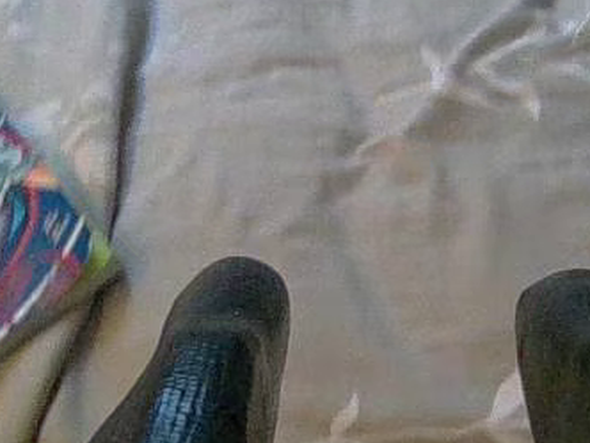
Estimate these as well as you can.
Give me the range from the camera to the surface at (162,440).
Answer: Its depth is about 6.0 centimetres.
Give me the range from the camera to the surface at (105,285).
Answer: Its depth is about 36.2 centimetres.
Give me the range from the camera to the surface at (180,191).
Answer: Its depth is about 39.1 centimetres.
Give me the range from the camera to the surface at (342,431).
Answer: Its depth is about 29.2 centimetres.
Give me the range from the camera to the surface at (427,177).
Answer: Its depth is about 36.1 centimetres.
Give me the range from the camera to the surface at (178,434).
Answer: Its depth is about 6.1 centimetres.
